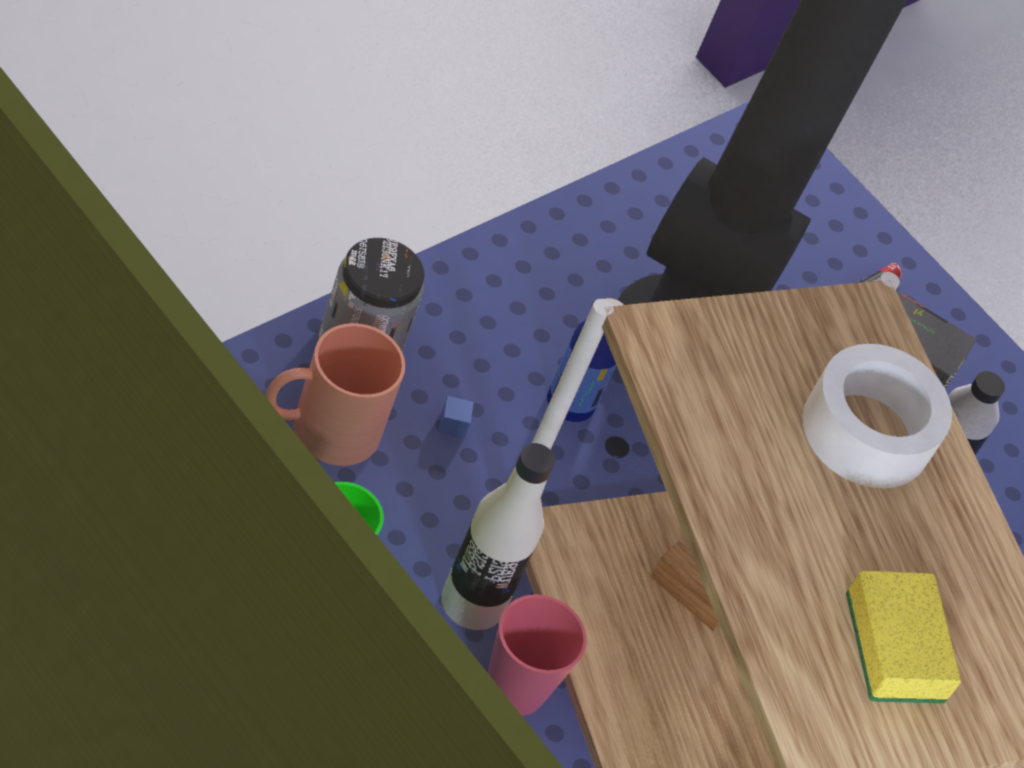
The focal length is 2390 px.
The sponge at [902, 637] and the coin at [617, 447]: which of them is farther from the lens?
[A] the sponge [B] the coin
[B] the coin
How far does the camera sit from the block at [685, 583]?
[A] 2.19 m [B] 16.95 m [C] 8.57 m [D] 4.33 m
[A] 2.19 m
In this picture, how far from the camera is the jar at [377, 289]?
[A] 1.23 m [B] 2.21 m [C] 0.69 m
[B] 2.21 m
